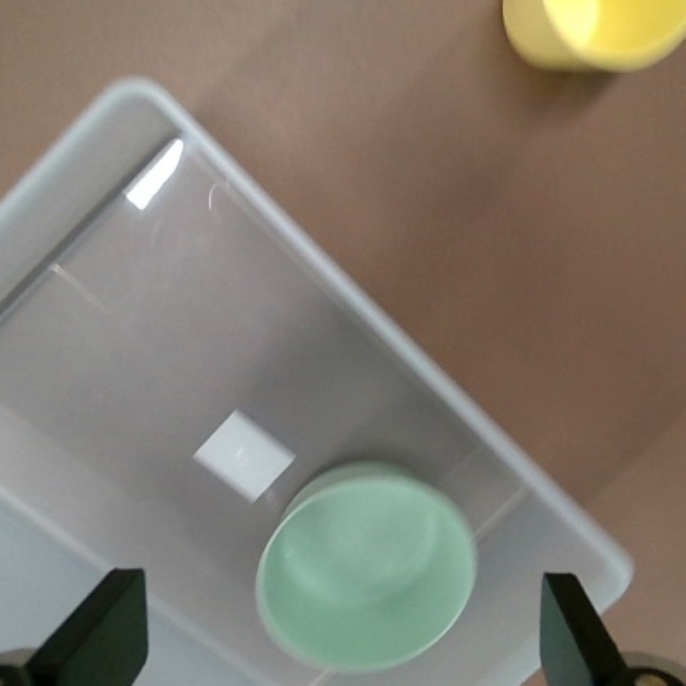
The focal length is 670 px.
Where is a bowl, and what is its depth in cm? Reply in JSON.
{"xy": [368, 565], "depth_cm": 41.7}
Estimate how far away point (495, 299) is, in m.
0.387
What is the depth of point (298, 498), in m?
0.385
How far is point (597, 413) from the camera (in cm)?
41.5
